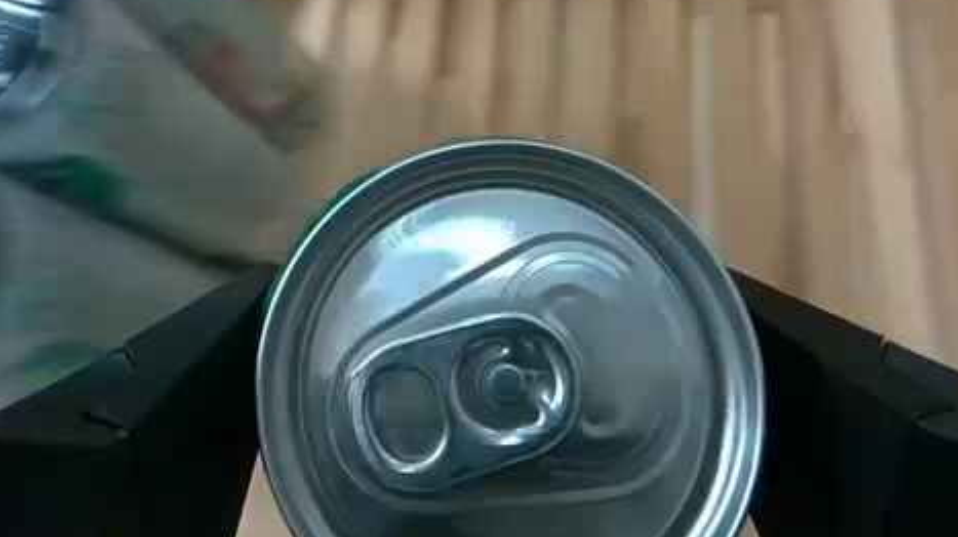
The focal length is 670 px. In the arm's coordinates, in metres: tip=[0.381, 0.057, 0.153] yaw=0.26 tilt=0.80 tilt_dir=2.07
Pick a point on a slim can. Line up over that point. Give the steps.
Slim can: pixel (46, 93)
Spot straight below the gripper: (484, 295)
Error right in the image ≈ -0.099 m
Error up in the image ≈ 0.053 m
Image right, in the arm's axes = (cos(yaw), sin(yaw)) = (cos(0.26), sin(0.26)) = (0.966, 0.257)
Image up, in the arm's axes = (-sin(yaw), cos(yaw)) = (-0.257, 0.966)
Move = error right × image right + error up × image up = -0.099 × (0.966, 0.257) + 0.053 × (-0.257, 0.966) = (-0.109, 0.026) m
New position = tip + move = (0.381, 0.057) + (-0.109, 0.026) = (0.272, 0.083) m
Distance to move = √((-0.109)² + 0.026²) = 0.112 m
Already lined up (within 0.02 m)? 0.112 ≥ 0.02, so no
